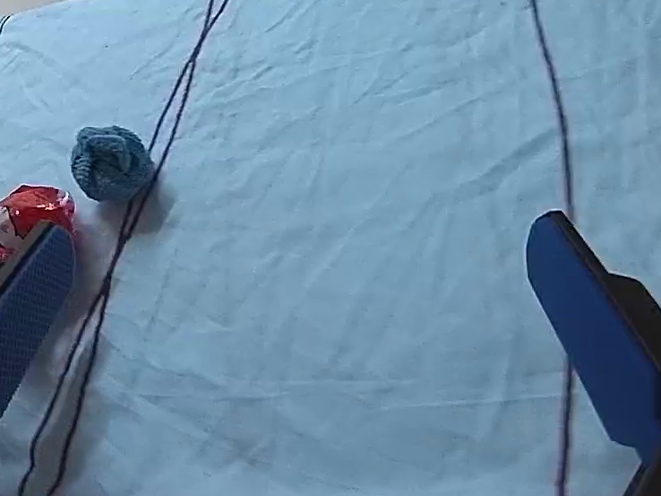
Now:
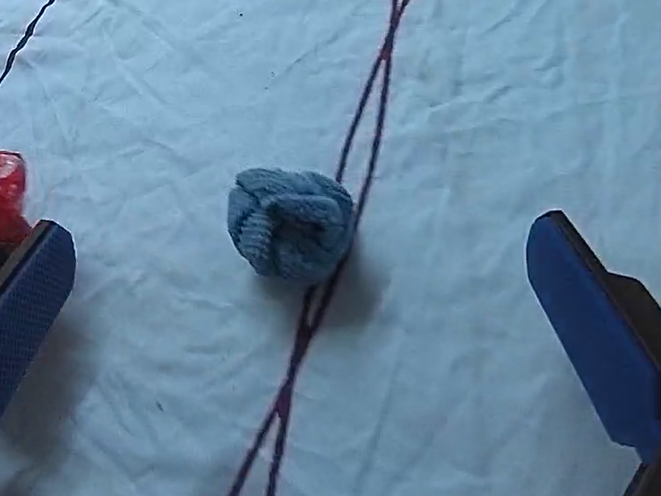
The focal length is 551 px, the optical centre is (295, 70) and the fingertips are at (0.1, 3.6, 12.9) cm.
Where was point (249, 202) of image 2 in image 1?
[80, 149]
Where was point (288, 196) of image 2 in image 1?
[94, 136]
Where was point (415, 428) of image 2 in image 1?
[184, 293]
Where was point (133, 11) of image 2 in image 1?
[37, 54]
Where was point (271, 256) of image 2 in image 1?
[91, 180]
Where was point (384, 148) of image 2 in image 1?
[183, 118]
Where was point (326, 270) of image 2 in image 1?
[128, 189]
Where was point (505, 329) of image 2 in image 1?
[247, 223]
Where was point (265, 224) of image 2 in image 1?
[87, 160]
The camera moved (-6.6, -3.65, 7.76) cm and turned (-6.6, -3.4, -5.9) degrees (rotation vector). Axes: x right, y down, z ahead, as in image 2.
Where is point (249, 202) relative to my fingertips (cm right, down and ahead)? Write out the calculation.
In image 1: (80, 149)
Lens distortion: noticeable, but triangulation still works here
Corrected for the turn = (80, 149) rotated by (6.6, 3.4, 5.9) degrees = (115, 64)
Disparity in y = 64 - 202 = -138 px
Pixels from centre = 64 - 70 = -6 px
Depth = (focal length * move down - pixels from centre * move ahead) / disparity = (551 * (-3.65) - (-6) * 7.76) / (-138) = (-2011.15 - (-46.56)) / (-138) = -1964.59 / (-138) = 14.2 cm
Right of the camera = (x - centre x) * depth / focal length = (249 - 295) * 14.2 / 551 = -1.2 cm
Down from the camera = (y - centre y) * depth / focal length = (202 - 70) * 14.2 / 551 = 3.4 cm
Offset = (right, down, depth) - fingertips = (-1.2, 3.4, 14.2) - (0.1, 3.6, 12.9) = (-1.3, -0.2, 1.3) cm
Between the fingers? maybe
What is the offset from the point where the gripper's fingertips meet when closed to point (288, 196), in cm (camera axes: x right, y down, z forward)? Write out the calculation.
In image 1: (94, 136)
Lens distortion: too large to triangulate
Depth ≈ 13.5 cm
Right of the camera = (x - centre x) * depth / focal length = (288 - 295) * 13.5 / 551 = -0.2 cm
Down from the camera = (y - centre y) * depth / focal length = (196 - 70) * 13.5 / 551 = 3.1 cm
Offset = (right, down, depth) - fingertips = (-0.2, 3.1, 13.5) - (0.1, 3.6, 12.9) = (-0.3, -0.5, 0.6) cm
Between the fingers? maybe
